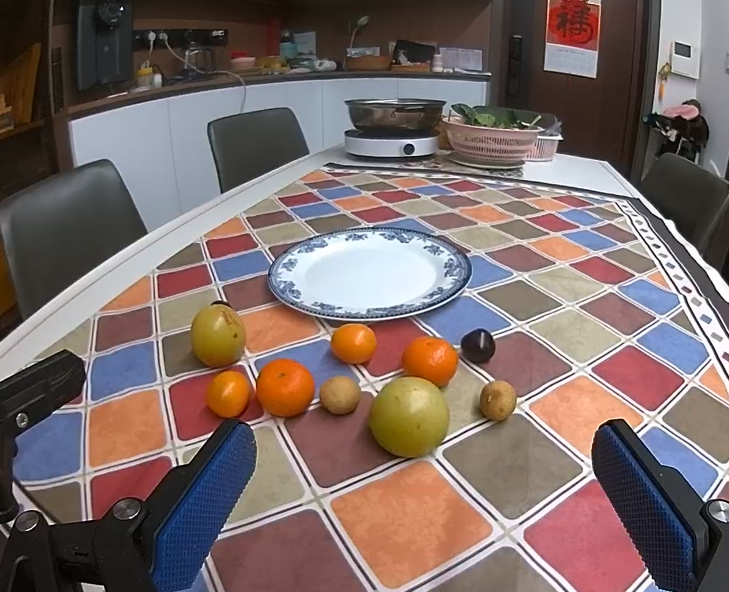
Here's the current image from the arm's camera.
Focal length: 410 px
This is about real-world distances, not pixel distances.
Input: What is the Euclidean distance between pixel (491, 29) and pixel (369, 315)? A rough figure will do. Say it as you would aloud.
Output: two hundred twenty-six centimetres
Input: Estimate how far from the lens pixel (524, 363) is. A rough figure will do. Say it as you would aloud.
Output: thirty-two centimetres
Input: how much further is pixel (444, 351) than pixel (569, 529) from the cam
A rough figure will do. Say it as you would aloud.
Output: ten centimetres
Input: Which of pixel (163, 159) and pixel (491, 29) is at the greater distance from the camera?
Output: pixel (491, 29)
Input: Checking: how far is pixel (369, 315) from my camera right now? A rough figure will do. Say it as you would aloud.
Output: thirty-six centimetres
Input: How far are pixel (524, 363) and pixel (569, 529) from each other? A rough figure will do. Say it as you would aloud.
Output: fifteen centimetres
Input: Estimate the distance that separates pixel (444, 351) and pixel (105, 161). A rough figure will do. Say it as you would aloud.
Output: one hundred one centimetres
Input: What's the depth to pixel (105, 161)? A rough figure will do. Say it as you would aloud.
Output: eighty-seven centimetres
